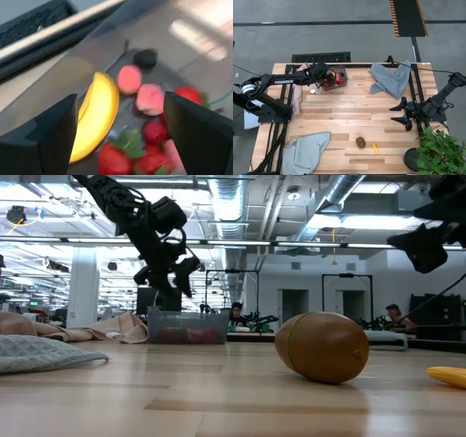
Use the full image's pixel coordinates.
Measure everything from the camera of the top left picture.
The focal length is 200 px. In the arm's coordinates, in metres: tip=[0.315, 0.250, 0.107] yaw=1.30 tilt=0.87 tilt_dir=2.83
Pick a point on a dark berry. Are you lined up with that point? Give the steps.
Dark berry: at (145, 59)
Spot straight below the gripper: (108, 132)
Gap right in the picture ≈ 0.046 m
Gap up in the picture ≈ 0.086 m
Picture right, in the arm's axes = (cos(yaw), sin(yaw)) = (cos(1.30), sin(1.30)) = (0.267, 0.964)
Picture up, in the arm's axes = (-sin(yaw), cos(yaw)) = (-0.964, 0.267)
Move = gap right × picture right + gap up × picture up = 0.046 × (0.267, 0.964) + 0.086 × (-0.964, 0.267) = (-0.071, 0.067) m
Goal = tip + move = (0.315, 0.250) + (-0.071, 0.067) = (0.244, 0.317) m
Length of the move = √((-0.071)² + 0.067²) = 0.098 m
Lined up (within 0.02 m)? 0.098 ≥ 0.02, so no
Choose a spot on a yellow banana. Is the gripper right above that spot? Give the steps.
Yellow banana: at (97, 114)
Spot straight below the gripper: (108, 132)
Gap right in the picture ≈ -0.011 m
Gap up in the picture ≈ 0.015 m
Picture right, in the arm's axes = (cos(yaw), sin(yaw)) = (cos(1.30), sin(1.30)) = (0.267, 0.964)
Picture up, in the arm's axes = (-sin(yaw), cos(yaw)) = (-0.964, 0.267)
Move = gap right × picture right + gap up × picture up = -0.011 × (0.267, 0.964) + 0.015 × (-0.964, 0.267) = (-0.017, -0.007) m
Goal = tip + move = (0.315, 0.250) + (-0.017, -0.007) = (0.298, 0.243) m
Length of the move = √((-0.017)² + (-0.007)²) = 0.018 m
Lined up (within 0.02 m)? 0.018 < 0.02, so yes
